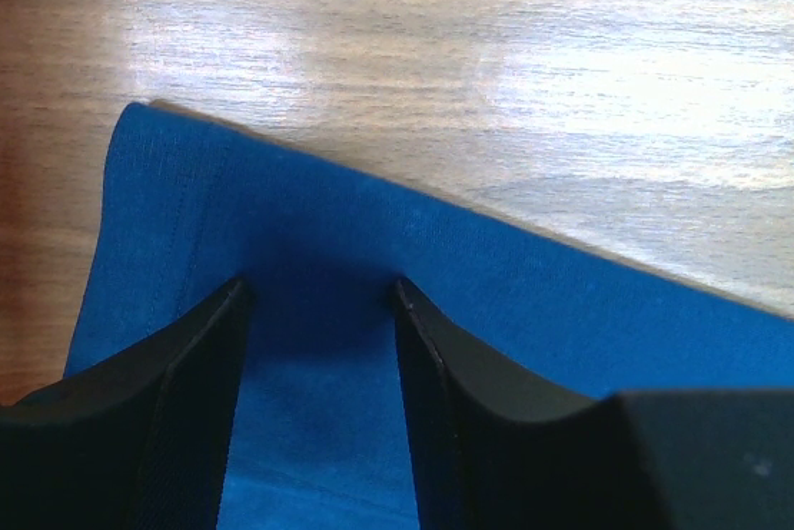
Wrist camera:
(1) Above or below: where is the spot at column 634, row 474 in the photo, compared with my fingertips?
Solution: below
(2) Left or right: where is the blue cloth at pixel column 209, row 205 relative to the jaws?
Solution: left
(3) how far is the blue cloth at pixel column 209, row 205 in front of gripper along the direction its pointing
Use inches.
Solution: 0.6 in
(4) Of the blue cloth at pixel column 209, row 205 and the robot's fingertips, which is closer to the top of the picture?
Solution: the blue cloth at pixel column 209, row 205
